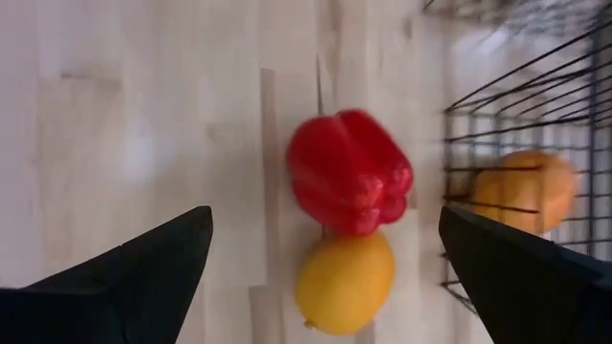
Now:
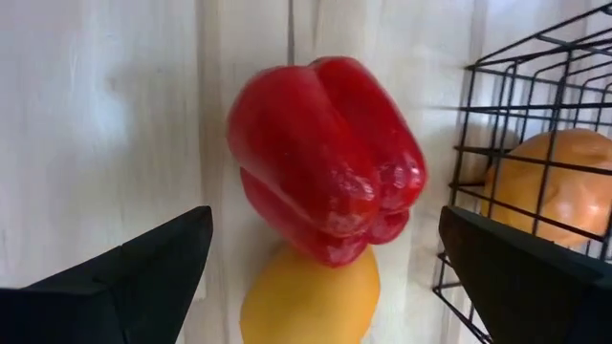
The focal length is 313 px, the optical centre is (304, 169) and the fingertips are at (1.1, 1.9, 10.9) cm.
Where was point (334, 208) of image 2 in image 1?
[358, 193]
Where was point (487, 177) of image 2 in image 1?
[470, 189]
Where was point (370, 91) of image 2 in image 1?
[374, 127]
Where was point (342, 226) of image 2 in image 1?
[364, 203]
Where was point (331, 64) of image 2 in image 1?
[348, 113]
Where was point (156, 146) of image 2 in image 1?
[236, 174]
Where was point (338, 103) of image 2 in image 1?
[354, 135]
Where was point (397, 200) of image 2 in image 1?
[397, 188]
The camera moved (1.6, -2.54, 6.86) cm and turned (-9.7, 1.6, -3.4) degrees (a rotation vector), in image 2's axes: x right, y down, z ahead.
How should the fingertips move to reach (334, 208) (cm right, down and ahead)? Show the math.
Same point in image 1: (358, 193)
Lens distortion: small
With the camera's turn undone = (358, 193) rotated by (9.7, -1.6, 3.4) degrees = (349, 143)
Parallax in y = 143 - 208 = -65 px
Pixels from centre = 143 - 169 = -26 px
Depth = (focal length * move down - pixels from centre * move ahead) / parallax = (313 * (-2.54) - (-26) * 6.86) / (-65) = (-795.02 - (-178.36)) / (-65) = -616.66 / (-65) = 9.5 cm
Right of the camera = (x - centre x) * depth / focal length = (334 - 304) * 9.5 / 313 = 0.9 cm
Down from the camera = (y - centre y) * depth / focal length = (208 - 169) * 9.5 / 313 = 1.2 cm
From the fingertips = (right, down, depth) - fingertips = (0.9, 1.2, 9.5) - (1.1, 1.9, 10.9) = (-0.2, -0.7, -1.4) cm
Between the fingers? maybe
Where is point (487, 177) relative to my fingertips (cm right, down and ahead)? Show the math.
Same point in image 1: (470, 189)
Lens distortion: small
With the camera's turn undone = (470, 189) rotated by (9.7, -1.6, 3.4) degrees = (459, 145)
Parallax in y = 145 - 177 = -32 px
Pixels from centre = 145 - 169 = -24 px
Depth = (focal length * move down - pixels from centre * move ahead) / parallax = (313 * (-2.54) - (-24) * 6.86) / (-32) = (-795.02 - (-164.64)) / (-32) = -630.38 / (-32) = 19.7 cm
Right of the camera = (x - centre x) * depth / focal length = (487 - 304) * 19.7 / 313 = 11.5 cm
Down from the camera = (y - centre y) * depth / focal length = (177 - 169) * 19.7 / 313 = 0.5 cm
From the fingertips = (right, down, depth) - fingertips = (11.5, 0.5, 19.7) - (1.1, 1.9, 10.9) = (10.4, -1.4, 8.8) cm
Between the fingers? no
